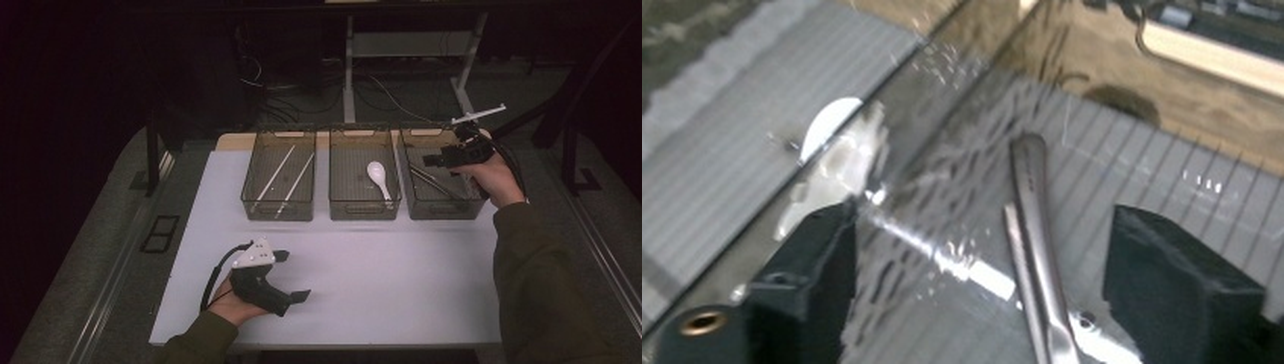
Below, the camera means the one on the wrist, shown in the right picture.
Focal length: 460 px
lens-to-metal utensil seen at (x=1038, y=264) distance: 0.208 m
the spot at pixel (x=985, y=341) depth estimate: 0.194 m
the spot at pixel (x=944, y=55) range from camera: 0.200 m
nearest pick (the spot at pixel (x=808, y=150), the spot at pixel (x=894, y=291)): the spot at pixel (x=894, y=291)
